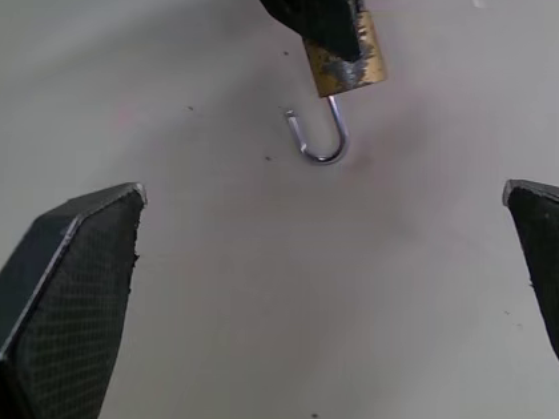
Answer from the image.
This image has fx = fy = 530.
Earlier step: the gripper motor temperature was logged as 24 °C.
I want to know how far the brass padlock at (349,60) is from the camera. About 5.7 in from the camera.
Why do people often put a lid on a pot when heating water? A lid traps heat, so the water boils sooner.
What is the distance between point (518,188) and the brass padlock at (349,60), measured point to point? Around 2.5 in, point to point.
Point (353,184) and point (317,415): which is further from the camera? I think point (353,184).
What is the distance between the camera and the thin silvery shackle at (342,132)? Somewhere near 7.3 in.
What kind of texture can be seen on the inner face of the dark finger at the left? It has a fine grid-like texture.
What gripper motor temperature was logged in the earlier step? 24 °C
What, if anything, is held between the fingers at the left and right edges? Nothing
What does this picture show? A worn brass padlock with an open silvery shackle sits on a pale, lightly speckled surface, with dark gripper fingers at the left and right edges and another dark object at the top.
